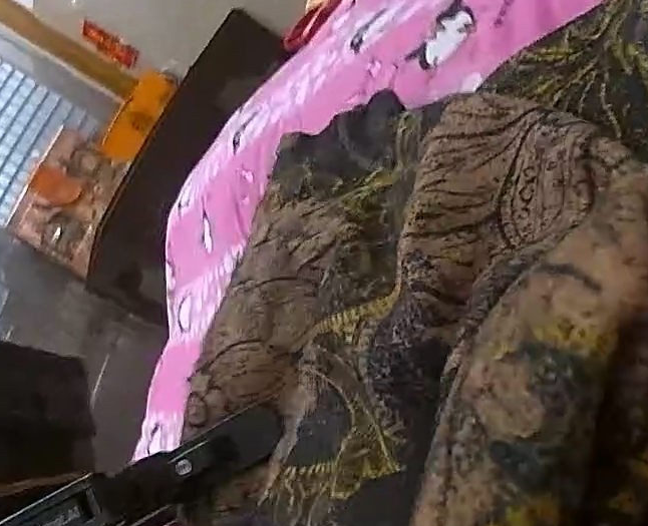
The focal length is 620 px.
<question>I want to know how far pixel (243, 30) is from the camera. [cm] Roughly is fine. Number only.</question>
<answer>185</answer>
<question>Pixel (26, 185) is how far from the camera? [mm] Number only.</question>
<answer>2183</answer>
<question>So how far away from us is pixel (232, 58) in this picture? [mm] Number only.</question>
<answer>1843</answer>
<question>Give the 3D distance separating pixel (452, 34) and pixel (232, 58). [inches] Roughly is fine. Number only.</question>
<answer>68</answer>
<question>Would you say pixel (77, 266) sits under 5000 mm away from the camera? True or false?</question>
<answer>True</answer>
